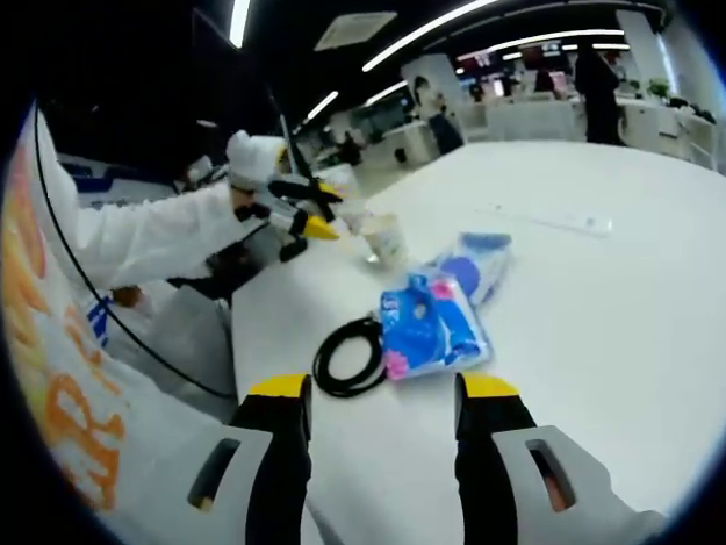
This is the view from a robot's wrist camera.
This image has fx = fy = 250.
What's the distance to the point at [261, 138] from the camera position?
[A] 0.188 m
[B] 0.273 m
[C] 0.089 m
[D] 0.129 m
B
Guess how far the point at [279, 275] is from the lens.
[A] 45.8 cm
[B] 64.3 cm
B
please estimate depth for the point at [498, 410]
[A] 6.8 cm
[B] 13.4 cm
A
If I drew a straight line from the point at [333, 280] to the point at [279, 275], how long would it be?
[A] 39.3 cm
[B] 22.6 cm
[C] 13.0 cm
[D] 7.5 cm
B
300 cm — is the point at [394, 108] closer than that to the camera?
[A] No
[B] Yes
A
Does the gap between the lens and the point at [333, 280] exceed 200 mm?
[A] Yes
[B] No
A
